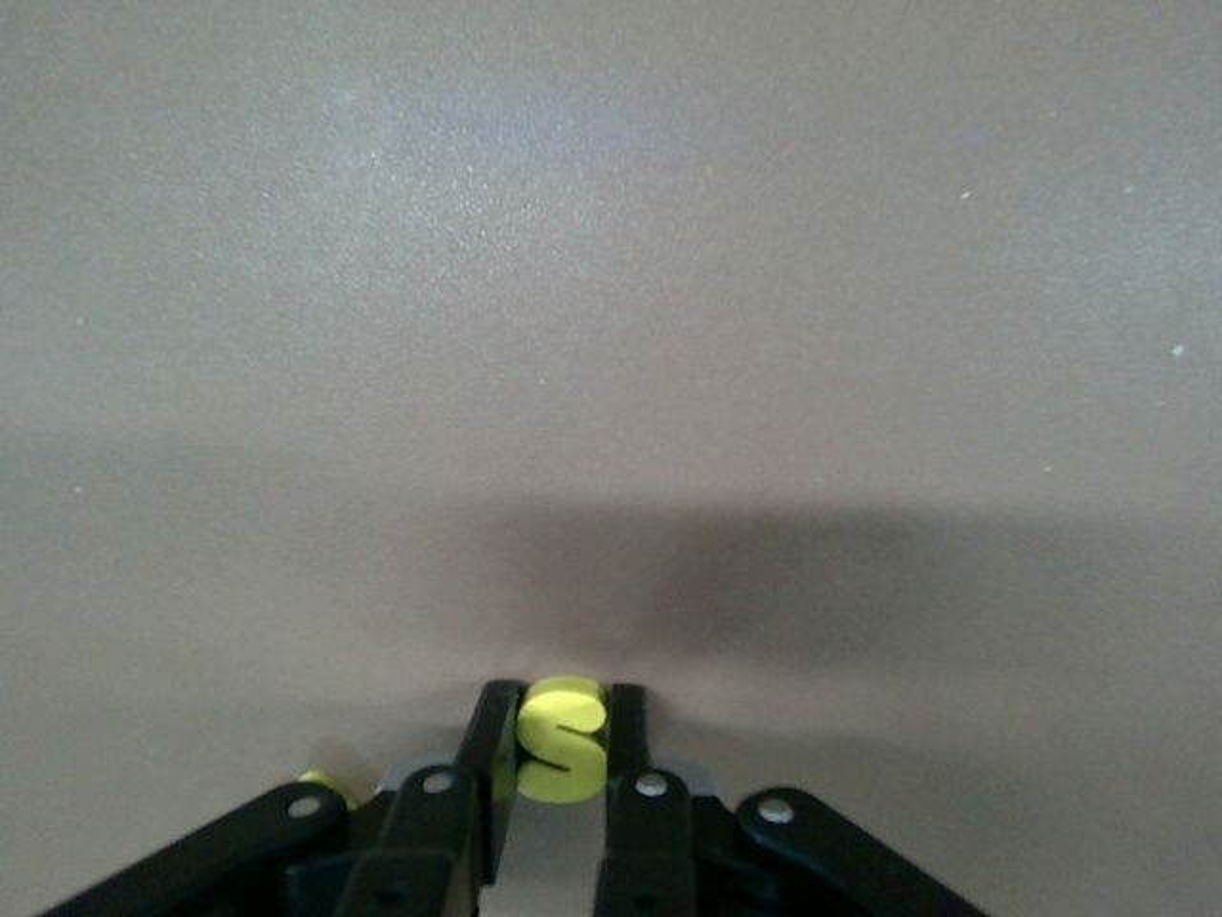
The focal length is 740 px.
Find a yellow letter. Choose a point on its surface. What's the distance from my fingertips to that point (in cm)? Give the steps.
Where the fingertips would meet: at (567, 730), depth: about 16.4 cm
Yellow letter: at (562, 715), depth: about 14.9 cm
Forward = object depth - fingertip depth = 14.9 - 16.4 = -1.5 cm
Right of the fingertips: about 0.0 cm
Down from the fingertips: about -0.8 cm
Distance = sqrt(forward^2 + right^2 + down^2) = sqrt((-1.5)^2 + 0.0^2 + (-0.8)^2) = 1.7 cm
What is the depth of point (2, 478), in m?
0.154
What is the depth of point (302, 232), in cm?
14.8
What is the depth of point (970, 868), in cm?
16.2
